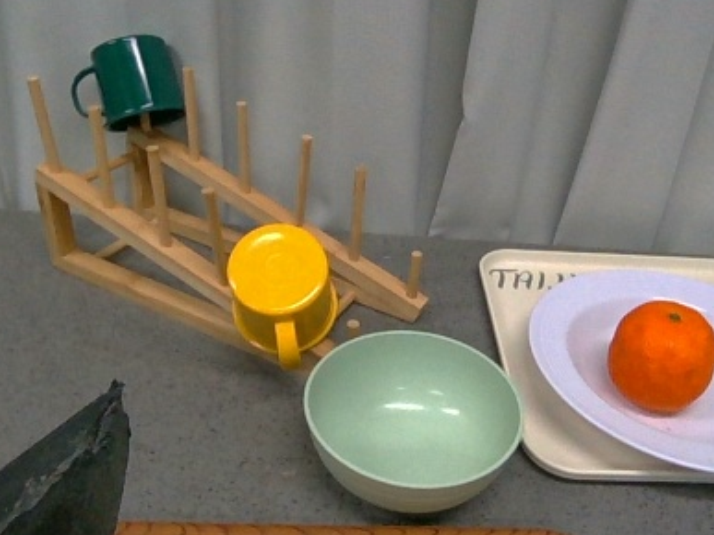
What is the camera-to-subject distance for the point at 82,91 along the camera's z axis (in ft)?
2.207

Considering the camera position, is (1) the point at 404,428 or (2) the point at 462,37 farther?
(2) the point at 462,37

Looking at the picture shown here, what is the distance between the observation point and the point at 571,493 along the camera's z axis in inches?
18.50

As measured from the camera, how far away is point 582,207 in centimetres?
71.6

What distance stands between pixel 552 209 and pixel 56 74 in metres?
0.490

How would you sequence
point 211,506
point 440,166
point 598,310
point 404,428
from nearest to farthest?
point 211,506 → point 404,428 → point 598,310 → point 440,166

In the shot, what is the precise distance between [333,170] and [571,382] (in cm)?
30.4

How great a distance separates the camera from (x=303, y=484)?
46.3 centimetres

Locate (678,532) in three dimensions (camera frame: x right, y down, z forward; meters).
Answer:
(0.199, 0.164, 0.448)

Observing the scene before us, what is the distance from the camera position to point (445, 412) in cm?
50.4

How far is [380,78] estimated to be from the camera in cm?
65.3

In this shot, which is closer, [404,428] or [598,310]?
[404,428]

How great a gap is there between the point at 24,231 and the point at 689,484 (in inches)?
24.50

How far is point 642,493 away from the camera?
0.475 metres

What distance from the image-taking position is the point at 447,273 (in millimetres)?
695

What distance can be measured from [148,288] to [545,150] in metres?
0.387

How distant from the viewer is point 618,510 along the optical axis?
461 millimetres

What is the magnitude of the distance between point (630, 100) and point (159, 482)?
0.500m

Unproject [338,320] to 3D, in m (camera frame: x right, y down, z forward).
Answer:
(-0.015, 0.044, 0.617)

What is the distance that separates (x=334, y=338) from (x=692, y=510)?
28.5cm

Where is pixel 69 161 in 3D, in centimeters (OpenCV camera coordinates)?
(-28.3, -10.4, 72.6)

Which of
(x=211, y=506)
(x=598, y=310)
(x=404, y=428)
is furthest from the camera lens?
(x=598, y=310)

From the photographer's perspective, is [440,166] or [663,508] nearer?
[663,508]
